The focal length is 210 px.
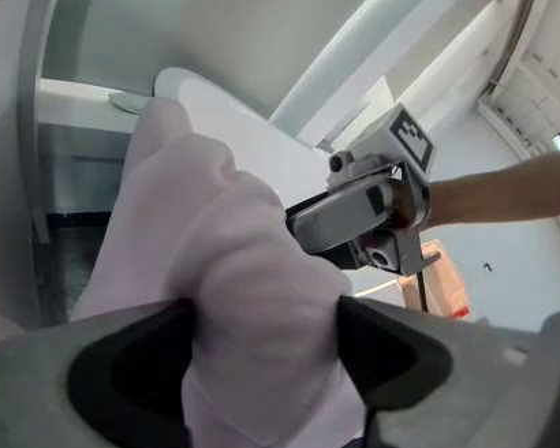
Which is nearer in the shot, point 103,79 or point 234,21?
point 103,79

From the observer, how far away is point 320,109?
77.0 centimetres

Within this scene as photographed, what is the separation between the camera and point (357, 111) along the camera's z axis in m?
1.562

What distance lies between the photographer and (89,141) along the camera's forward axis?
344 millimetres

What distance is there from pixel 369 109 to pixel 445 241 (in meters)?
2.967

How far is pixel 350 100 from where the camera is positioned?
2.638ft

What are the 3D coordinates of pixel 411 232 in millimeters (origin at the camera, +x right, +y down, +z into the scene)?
(129, 11, 186)

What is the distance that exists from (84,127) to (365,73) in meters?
0.963

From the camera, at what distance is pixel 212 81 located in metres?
0.564

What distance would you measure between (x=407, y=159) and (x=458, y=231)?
4.106m

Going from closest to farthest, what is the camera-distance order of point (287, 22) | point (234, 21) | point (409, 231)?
1. point (409, 231)
2. point (234, 21)
3. point (287, 22)

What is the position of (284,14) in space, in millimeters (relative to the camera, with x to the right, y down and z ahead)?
(26, -661, 463)

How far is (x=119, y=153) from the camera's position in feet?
1.391

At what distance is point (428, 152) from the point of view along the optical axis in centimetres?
16.8

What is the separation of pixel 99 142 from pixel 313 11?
2.569 ft

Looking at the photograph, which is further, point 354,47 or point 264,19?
point 354,47

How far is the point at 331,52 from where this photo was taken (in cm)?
67.5

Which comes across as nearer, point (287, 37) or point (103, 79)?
point (103, 79)

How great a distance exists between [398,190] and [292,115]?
0.809 m

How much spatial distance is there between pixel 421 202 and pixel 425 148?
5.7cm

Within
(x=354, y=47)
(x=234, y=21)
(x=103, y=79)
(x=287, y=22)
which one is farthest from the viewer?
(x=354, y=47)

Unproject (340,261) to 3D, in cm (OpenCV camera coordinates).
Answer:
(6.3, 3.9, 21.0)

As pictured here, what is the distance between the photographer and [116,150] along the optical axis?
41.3 cm
